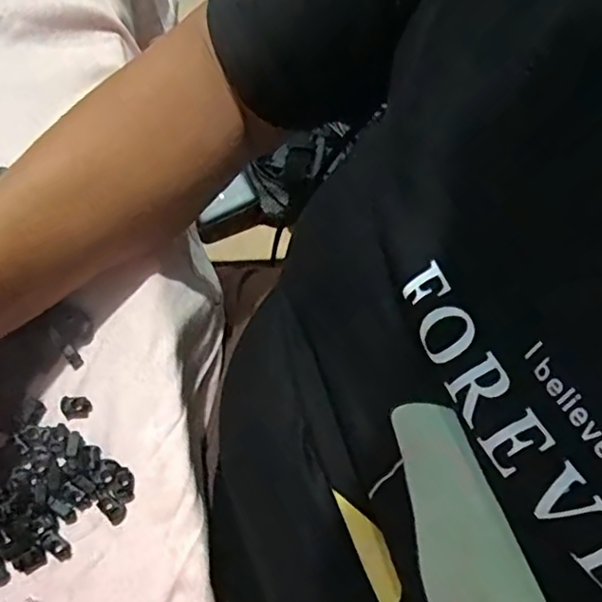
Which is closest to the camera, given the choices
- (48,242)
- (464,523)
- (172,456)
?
(464,523)

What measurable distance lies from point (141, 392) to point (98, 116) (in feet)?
0.486

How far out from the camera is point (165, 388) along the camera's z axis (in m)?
0.317

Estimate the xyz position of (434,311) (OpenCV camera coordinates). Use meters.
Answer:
(0.044, 0.004, 0.203)

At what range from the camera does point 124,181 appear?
0.964ft

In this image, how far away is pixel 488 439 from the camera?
181 mm

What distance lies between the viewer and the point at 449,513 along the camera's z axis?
7.76 inches

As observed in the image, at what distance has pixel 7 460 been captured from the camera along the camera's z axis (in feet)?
0.953

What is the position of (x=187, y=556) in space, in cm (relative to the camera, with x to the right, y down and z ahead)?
(-6.0, 13.5, 29.0)

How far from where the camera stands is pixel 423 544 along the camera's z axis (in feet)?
0.668

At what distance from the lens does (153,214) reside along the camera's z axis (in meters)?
0.312

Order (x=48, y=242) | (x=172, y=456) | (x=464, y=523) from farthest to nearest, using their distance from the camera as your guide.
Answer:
(x=172, y=456) > (x=48, y=242) > (x=464, y=523)

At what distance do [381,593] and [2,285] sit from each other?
0.215 meters

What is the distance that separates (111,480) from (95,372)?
62 millimetres

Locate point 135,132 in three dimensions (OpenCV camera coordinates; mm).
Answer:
(-86, -86, 298)

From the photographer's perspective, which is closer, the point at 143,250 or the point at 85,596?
the point at 85,596

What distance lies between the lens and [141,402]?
1.026 feet

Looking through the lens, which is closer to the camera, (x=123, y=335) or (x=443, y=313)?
(x=443, y=313)

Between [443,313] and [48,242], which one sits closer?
[443,313]

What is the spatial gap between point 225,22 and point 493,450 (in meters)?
0.258

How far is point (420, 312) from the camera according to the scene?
206mm

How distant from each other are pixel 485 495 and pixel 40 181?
237 mm

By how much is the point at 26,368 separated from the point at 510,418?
0.257m
